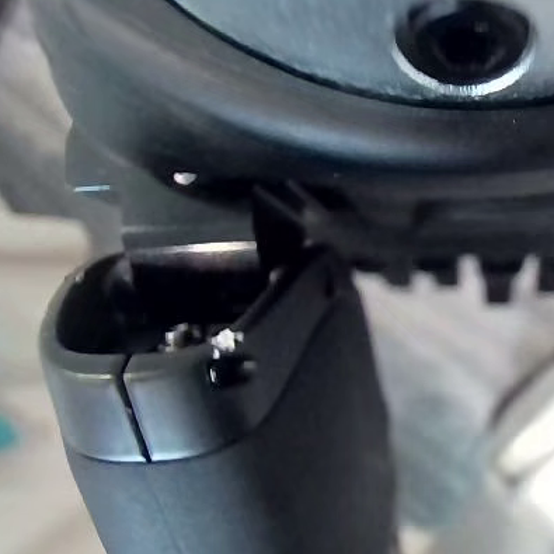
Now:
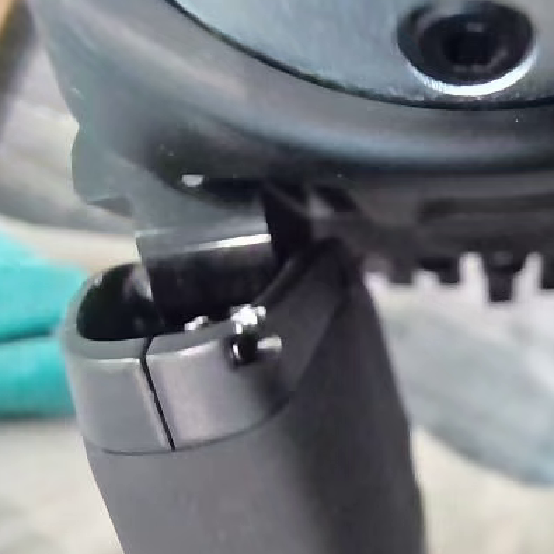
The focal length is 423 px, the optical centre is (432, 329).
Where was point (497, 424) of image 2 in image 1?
[419, 434]
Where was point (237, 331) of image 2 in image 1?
moved
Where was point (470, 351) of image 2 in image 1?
[405, 364]
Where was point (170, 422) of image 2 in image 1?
moved
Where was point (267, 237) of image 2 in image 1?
moved
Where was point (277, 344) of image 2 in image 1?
moved
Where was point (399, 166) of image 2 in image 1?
on the gripper
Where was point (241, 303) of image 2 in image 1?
moved
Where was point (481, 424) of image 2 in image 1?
[405, 431]
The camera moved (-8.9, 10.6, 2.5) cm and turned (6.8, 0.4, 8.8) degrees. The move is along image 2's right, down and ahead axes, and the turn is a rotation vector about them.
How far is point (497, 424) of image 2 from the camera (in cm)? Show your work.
Match in image 1: (419, 434)
Lens distortion: small
Corrected for the turn = (419, 434) rotated by (-6.8, -0.4, -8.8) degrees = (436, 490)
Parallax in y = 490 - 424 = 66 px
Pixels from centre = 490 - 329 = 161 px
Depth = (focal length × move down - pixels from centre × move ahead) / parallax = (423 × 10.6 - 161 × 2.5) / 66 = (4483.8 - 402.5) / 66 = 4081.3 / 66 = 61.8 cm
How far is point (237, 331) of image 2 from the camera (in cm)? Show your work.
Match in image 1: it moved, so can't triangulate
Estimated depth ≈ 4.9 cm
